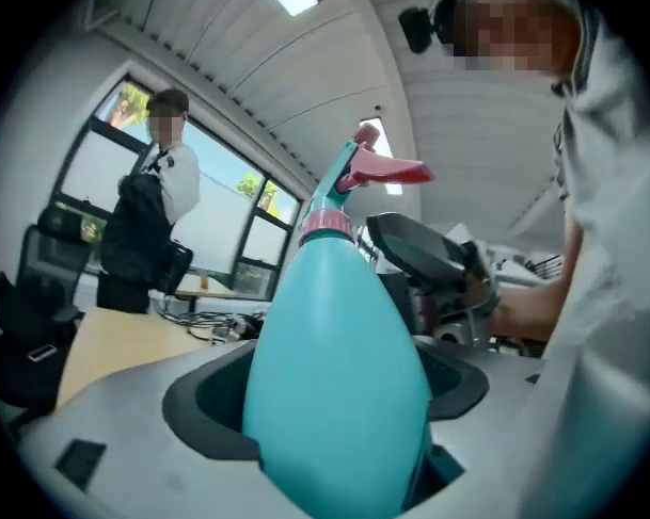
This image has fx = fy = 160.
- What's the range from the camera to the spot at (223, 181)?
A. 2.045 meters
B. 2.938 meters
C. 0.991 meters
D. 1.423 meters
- A. 2.045 meters
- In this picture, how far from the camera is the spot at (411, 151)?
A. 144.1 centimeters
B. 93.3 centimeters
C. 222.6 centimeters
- A. 144.1 centimeters
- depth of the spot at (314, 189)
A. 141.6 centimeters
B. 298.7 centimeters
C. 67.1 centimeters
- B. 298.7 centimeters
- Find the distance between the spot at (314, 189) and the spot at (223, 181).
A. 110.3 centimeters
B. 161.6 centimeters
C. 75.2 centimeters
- B. 161.6 centimeters
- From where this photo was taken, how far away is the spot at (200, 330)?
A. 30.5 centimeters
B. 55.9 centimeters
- B. 55.9 centimeters
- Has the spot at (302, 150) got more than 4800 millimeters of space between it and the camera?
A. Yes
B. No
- B. No
